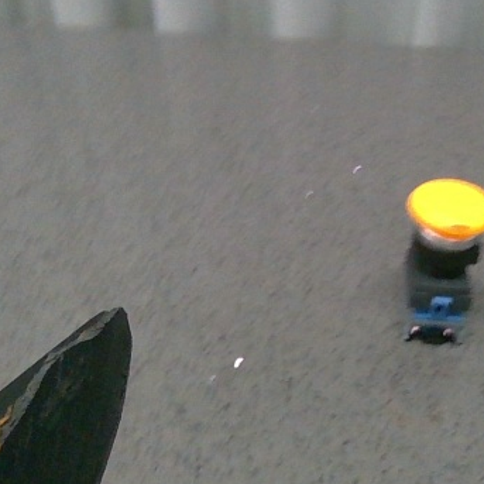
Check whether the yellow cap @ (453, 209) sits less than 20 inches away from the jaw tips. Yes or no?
yes
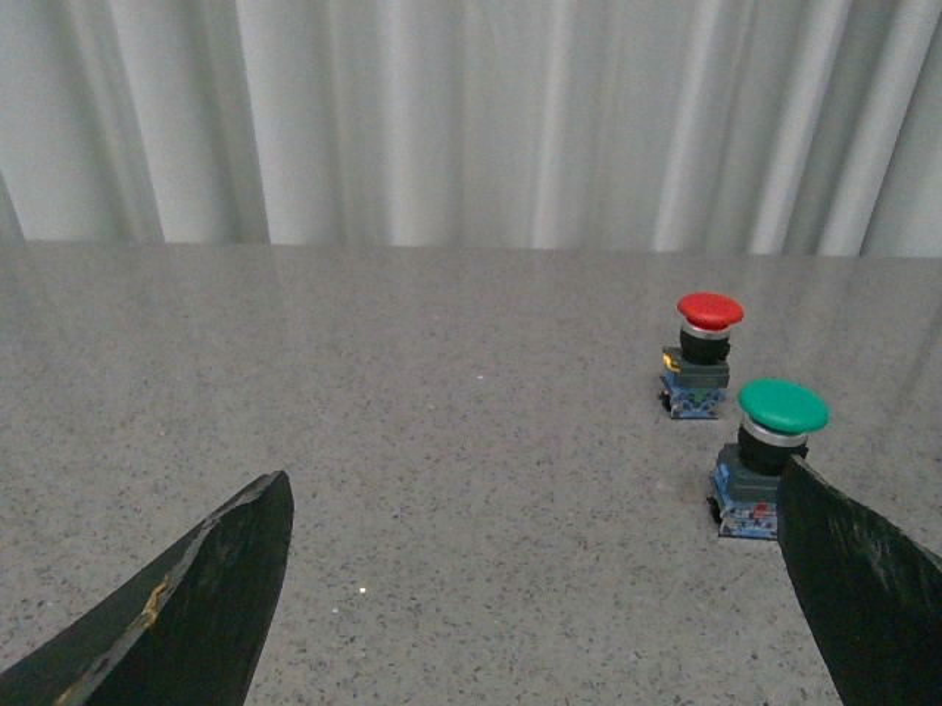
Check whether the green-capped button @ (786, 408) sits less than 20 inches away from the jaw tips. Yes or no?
yes
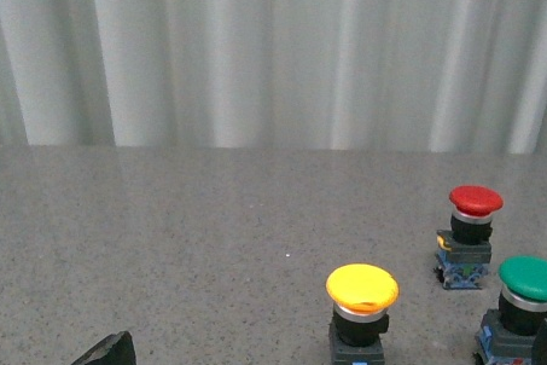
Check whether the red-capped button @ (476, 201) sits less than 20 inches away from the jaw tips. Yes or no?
yes
